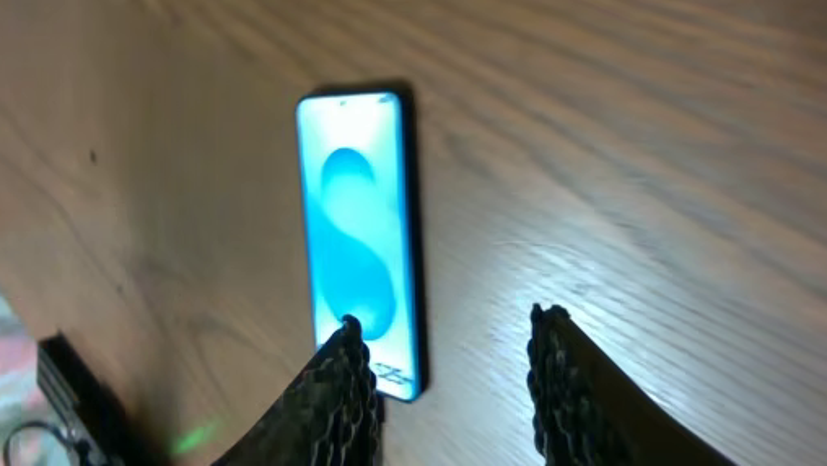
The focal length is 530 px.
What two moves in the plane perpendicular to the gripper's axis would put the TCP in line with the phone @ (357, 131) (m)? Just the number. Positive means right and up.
(-0.039, -0.021)
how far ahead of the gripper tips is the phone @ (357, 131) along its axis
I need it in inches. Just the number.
6.9
